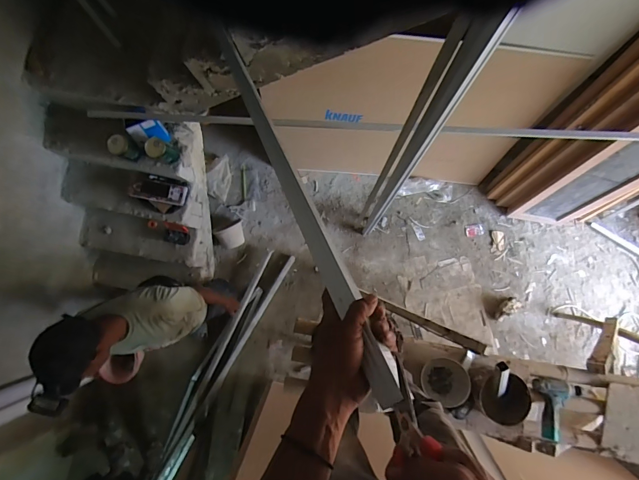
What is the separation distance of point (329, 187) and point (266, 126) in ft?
6.907

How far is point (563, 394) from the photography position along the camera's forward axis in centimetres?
124.4

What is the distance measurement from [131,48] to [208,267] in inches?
56.25

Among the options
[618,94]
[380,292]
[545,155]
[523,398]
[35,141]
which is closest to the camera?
[523,398]

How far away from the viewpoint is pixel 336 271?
45.7cm

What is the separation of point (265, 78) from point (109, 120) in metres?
0.974

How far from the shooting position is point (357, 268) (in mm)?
2692

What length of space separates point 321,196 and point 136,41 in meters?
1.517

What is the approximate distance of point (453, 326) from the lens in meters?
2.666

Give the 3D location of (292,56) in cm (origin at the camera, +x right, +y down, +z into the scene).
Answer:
(-8.3, -56.8, 107.8)

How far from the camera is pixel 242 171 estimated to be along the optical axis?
2.784 meters

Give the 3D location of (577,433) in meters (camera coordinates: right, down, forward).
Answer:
(0.951, 0.713, 1.286)

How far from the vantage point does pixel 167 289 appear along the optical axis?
139.5cm

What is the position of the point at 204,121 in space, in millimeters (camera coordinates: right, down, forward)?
(-850, -874, 2576)

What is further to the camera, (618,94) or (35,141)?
(35,141)

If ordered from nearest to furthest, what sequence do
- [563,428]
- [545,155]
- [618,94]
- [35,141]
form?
[563,428] → [618,94] → [35,141] → [545,155]

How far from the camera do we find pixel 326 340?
1.358 ft

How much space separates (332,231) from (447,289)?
99.0 centimetres

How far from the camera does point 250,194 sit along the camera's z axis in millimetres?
2766

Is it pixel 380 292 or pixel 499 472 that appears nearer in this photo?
pixel 499 472

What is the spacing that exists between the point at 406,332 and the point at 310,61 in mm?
2069

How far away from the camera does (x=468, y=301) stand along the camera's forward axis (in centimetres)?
267.9

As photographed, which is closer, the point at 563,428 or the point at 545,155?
the point at 563,428
